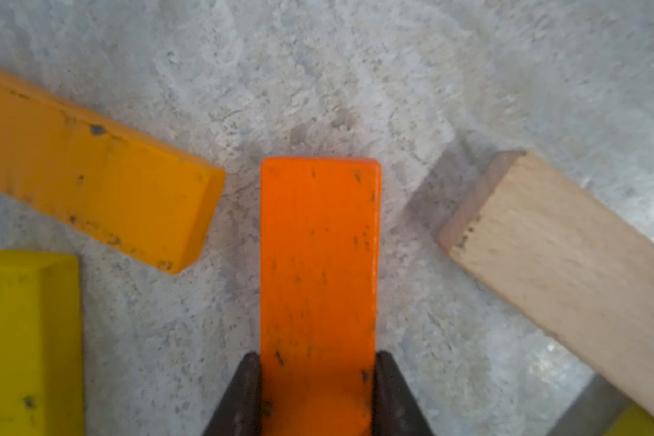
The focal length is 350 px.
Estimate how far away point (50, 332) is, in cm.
10.0
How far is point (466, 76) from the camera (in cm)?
9.3
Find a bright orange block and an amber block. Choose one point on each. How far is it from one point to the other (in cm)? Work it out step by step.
Bright orange block: pixel (318, 282), depth ≈ 8.4 cm
Amber block: pixel (68, 162), depth ≈ 9.4 cm
Offset in the image plane ≈ 7.2 cm
Depth offset = 9.4 − 8.4 = 1.0 cm
Total distance = √(offset in the image plane² + depth offset²) = √(7.2² + 1.0²) = 7.3 cm
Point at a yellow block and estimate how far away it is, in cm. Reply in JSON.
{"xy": [20, 364], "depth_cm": 9.8}
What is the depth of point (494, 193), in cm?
8.0
